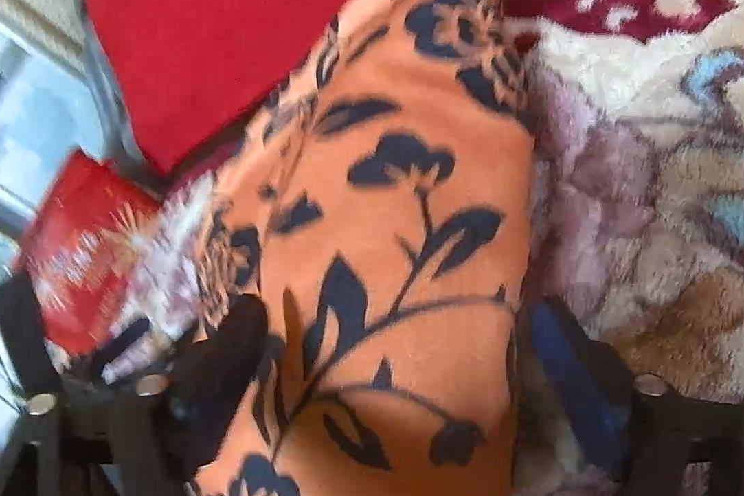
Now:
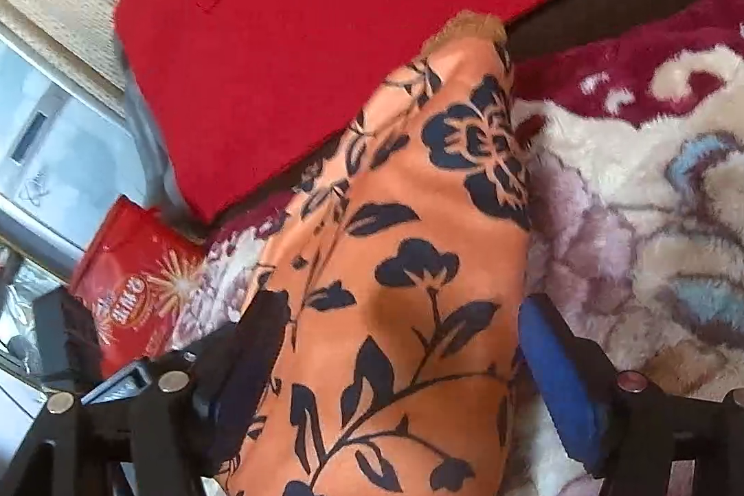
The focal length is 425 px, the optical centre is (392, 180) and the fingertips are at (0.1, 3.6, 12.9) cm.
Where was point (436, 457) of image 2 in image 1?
[434, 419]
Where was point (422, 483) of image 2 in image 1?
[418, 455]
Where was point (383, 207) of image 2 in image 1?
[358, 99]
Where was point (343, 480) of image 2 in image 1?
[310, 453]
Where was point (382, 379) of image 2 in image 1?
[351, 308]
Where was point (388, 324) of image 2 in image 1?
[362, 236]
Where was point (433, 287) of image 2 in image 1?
[423, 186]
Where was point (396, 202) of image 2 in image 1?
[374, 91]
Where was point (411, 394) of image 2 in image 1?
[391, 327]
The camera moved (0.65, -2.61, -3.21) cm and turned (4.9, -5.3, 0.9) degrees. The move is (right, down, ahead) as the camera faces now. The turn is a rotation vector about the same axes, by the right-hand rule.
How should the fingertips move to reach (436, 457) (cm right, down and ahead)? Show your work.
In image 1: (434, 419)
Lens distortion: large, but it has little effect on this depth
Corrected for the turn = (434, 419) rotated by (-4.9, 5.3, -0.9) degrees = (482, 472)
Parallax in x = 482 - 436 = 46 px
Pixels from centre = 482 - 392 = 90 px
Depth = (focal length × move right - pixels from centre × move ahead) / parallax = (425 × 0.65 - 90 × (-3.21)) / 46 = (276.25 - (-288.9)) / 46 = 565.15 / 46 = 12.3 cm
Right of the camera ≈ 1.5 cm
Down from the camera ≈ 9.6 cm
From the fingertips = (right, down, depth) - fingertips = (1.5, 9.6, 12.3) - (0.1, 3.6, 12.9) = (1.4, 6.0, -0.6) cm
Would the fingertips close on that exact spot? no
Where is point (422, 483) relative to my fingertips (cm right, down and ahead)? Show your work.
In image 1: (418, 455)
Lens distortion: large, but it has little effect on this depth
Corrected for the turn = (418, 455) rotated by (-4.9, 5.3, -0.9) degrees = (466, 512)
Parallax in x = 466 - 422 = 44 px
Pixels from centre = 466 - 392 = 74 px
Depth = (focal length × move right - pixels from centre × move ahead) / parallax = (425 × 0.65 - 74 × (-3.21)) / 44 = (276.25 - (-237.54)) / 44 = 513.79 / 44 = 11.7 cm
Right of the camera ≈ 1.0 cm
Down from the camera ≈ 10.3 cm
From the fingertips = (right, down, depth) - fingertips = (1.0, 10.3, 11.7) - (0.1, 3.6, 12.9) = (0.9, 6.7, -1.2) cm
Would the fingertips close on that exact spot? no
